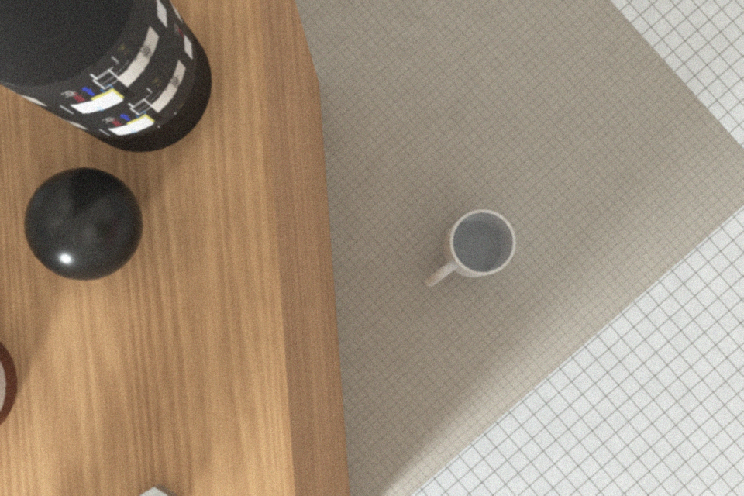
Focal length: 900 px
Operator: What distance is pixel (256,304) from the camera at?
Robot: Approx. 47.5 centimetres.
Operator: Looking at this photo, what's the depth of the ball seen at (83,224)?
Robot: Approx. 42.2 centimetres.
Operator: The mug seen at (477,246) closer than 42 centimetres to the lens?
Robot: No.
